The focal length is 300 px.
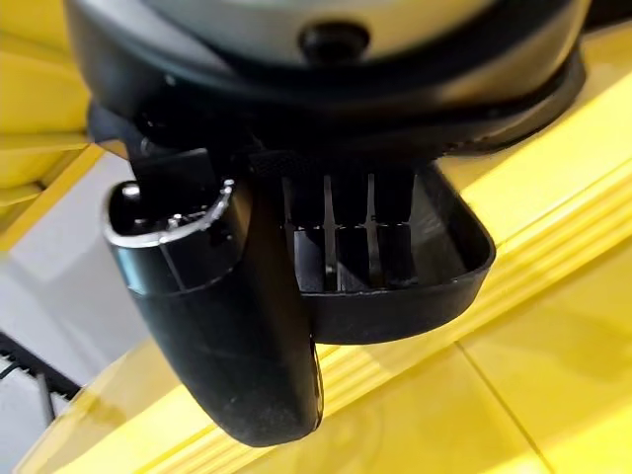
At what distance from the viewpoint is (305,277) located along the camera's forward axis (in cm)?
10.8

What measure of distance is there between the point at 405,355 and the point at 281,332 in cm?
15.2

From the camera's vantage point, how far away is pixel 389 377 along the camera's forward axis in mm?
209

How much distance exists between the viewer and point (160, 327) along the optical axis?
0.065 m

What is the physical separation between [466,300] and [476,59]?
7.8 cm

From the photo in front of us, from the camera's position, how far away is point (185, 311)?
6.3 cm

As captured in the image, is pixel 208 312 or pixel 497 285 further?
pixel 497 285

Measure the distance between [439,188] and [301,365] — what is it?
0.100 metres

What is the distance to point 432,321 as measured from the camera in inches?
3.85

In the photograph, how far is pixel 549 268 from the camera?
0.586 feet

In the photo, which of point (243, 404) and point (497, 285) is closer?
point (243, 404)

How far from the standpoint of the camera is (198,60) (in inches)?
1.88

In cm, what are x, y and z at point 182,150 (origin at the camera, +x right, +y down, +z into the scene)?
(-2.6, -1.8, 5.8)

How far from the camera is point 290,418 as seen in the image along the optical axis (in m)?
0.083

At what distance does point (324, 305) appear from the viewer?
8.7 cm

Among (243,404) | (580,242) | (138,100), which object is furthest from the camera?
(580,242)

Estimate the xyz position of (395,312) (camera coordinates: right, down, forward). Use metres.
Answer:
(0.024, 0.021, 0.091)

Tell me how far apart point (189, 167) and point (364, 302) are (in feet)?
0.193

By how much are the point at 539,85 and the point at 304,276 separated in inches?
3.21

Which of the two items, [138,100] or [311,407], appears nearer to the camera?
[138,100]

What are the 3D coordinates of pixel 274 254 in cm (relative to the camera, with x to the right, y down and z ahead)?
(-1.0, 0.2, 6.9)

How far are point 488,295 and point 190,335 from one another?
18.2 cm

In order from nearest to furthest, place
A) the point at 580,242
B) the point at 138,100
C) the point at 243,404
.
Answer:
the point at 138,100 < the point at 243,404 < the point at 580,242
